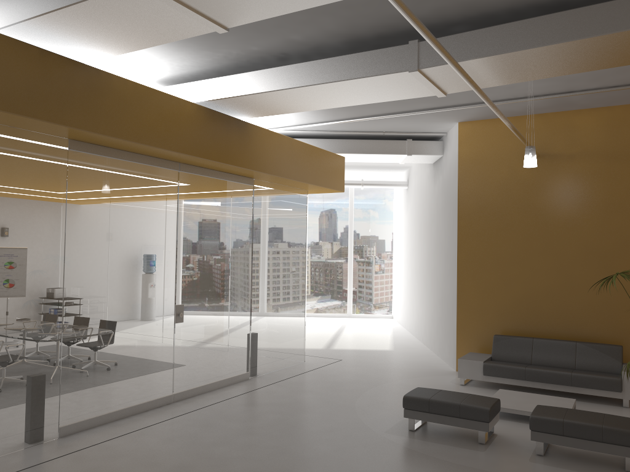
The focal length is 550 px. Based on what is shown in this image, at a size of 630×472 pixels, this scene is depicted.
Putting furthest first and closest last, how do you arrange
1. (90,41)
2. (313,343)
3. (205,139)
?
(313,343) → (205,139) → (90,41)

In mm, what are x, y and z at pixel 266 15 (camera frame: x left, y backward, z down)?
(416, -4701, -1906)

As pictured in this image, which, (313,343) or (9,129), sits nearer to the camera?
(9,129)

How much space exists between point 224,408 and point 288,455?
1871mm

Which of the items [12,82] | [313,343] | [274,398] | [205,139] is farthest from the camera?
[313,343]

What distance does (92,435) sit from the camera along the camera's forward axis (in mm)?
6047

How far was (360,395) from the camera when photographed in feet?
26.2

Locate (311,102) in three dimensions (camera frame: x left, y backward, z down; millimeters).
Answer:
(44, -7101, -1742)

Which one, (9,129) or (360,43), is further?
(360,43)

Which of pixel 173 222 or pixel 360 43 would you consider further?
pixel 173 222

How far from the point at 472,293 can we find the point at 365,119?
142 inches

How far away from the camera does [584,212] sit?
8.83m

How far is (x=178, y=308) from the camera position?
24.6 feet

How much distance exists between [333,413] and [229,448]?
1.77 metres

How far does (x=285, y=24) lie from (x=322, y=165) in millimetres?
4307

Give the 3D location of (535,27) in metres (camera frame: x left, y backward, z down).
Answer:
(-2.08, -5.15, -1.97)

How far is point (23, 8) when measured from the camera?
492 cm

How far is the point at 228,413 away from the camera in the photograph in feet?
22.9

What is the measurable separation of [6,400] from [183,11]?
4125 millimetres

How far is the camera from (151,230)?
279 inches

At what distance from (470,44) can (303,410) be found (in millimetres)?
4857

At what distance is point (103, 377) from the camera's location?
6.45 m

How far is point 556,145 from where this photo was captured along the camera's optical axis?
29.8ft
